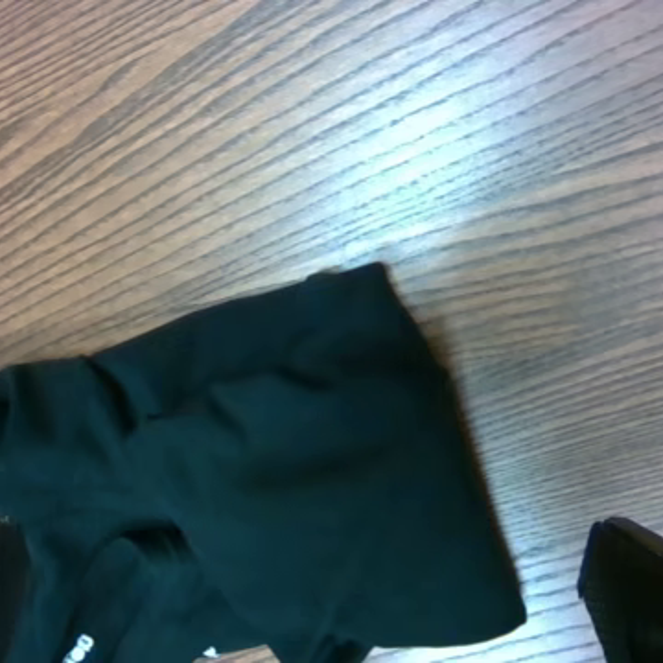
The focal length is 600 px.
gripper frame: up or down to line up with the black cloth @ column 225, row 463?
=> down
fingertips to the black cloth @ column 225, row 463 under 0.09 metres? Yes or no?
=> no
